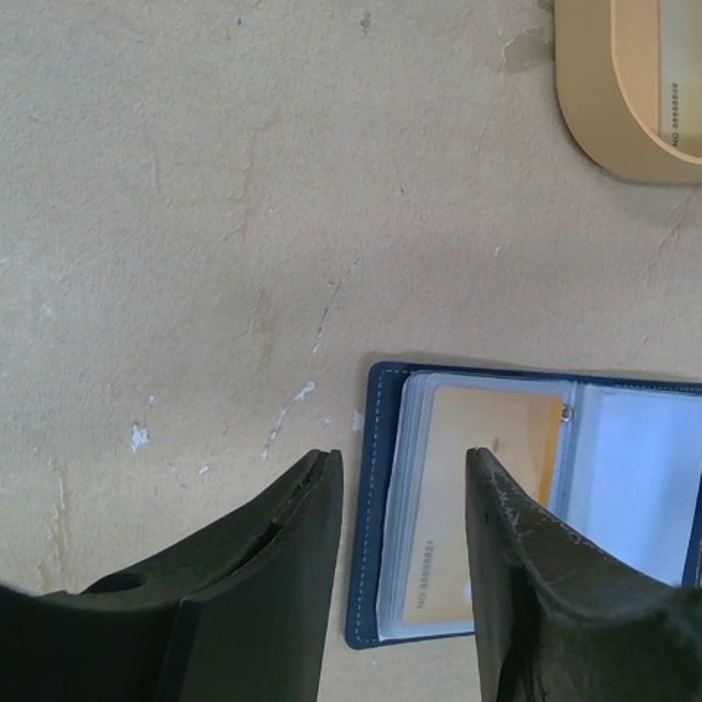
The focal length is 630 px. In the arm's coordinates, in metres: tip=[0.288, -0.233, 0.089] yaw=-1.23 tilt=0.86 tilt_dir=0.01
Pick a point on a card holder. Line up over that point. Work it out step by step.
Card holder: pixel (600, 442)
Where the gripper would land: (335, 422)
Offset right in the image ≈ 0.102 m
Offset up in the image ≈ -0.011 m
Image right, in the arm's axes = (cos(yaw), sin(yaw)) = (cos(-1.23), sin(-1.23)) = (0.334, -0.942)
Image up, in the arm's axes = (-sin(yaw), cos(yaw)) = (0.942, 0.334)
Move = offset right × image right + offset up × image up = 0.102 × (0.334, -0.942) + (-0.011) × (0.942, 0.334) = (0.024, -0.100) m
New position = tip + move = (0.288, -0.233) + (0.024, -0.100) = (0.312, -0.333) m
Distance to move = √(0.024² + (-0.100)²) = 0.103 m
Lined up to begin with (within 0.02 m)? 0.103 ≥ 0.02, so no
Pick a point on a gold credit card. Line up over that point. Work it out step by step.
Gold credit card: pixel (698, 87)
Where the gripper would land: (335, 422)
Offset right in the image ≈ 0.148 m
Offset up in the image ≈ 0.132 m
Image right, in the arm's axes = (cos(yaw), sin(yaw)) = (cos(-1.23), sin(-1.23)) = (0.334, -0.942)
Image up, in the arm's axes = (-sin(yaw), cos(yaw)) = (0.942, 0.334)
Move = offset right × image right + offset up × image up = 0.148 × (0.334, -0.942) + 0.132 × (0.942, 0.334) = (0.174, -0.095) m
New position = tip + move = (0.288, -0.233) + (0.174, -0.095) = (0.462, -0.328) m
Distance to move = √(0.174² + (-0.095)²) = 0.198 m
Lined up to begin with (within 0.02 m)? 0.198 ≥ 0.02, so no
